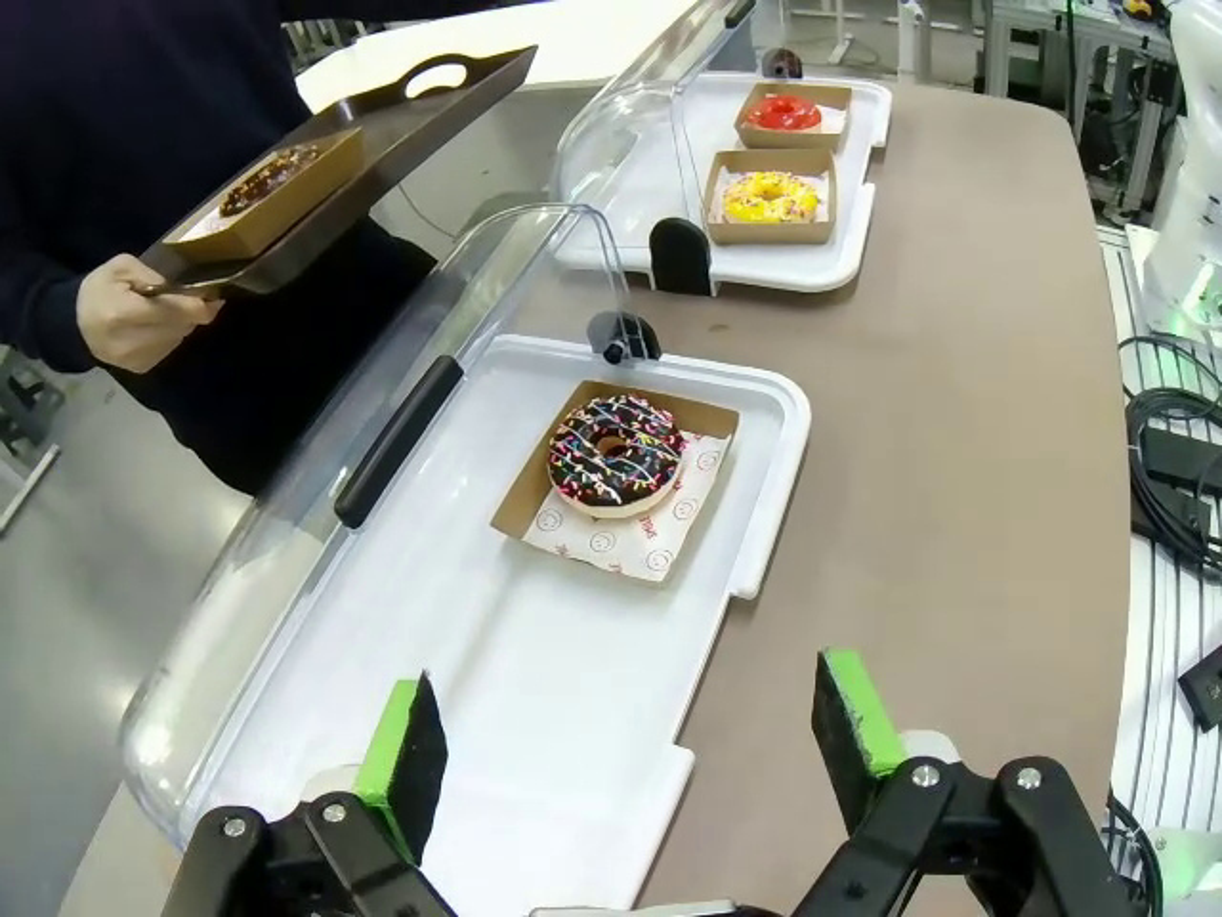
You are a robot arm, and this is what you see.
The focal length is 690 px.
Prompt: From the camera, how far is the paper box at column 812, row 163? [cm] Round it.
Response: ~67 cm.

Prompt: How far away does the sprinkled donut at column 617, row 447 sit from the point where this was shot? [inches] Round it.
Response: ~19 in.

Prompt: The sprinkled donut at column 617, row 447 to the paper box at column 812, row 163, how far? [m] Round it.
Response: ~0.43 m.

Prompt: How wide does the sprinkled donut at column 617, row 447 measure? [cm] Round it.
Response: ~9 cm.

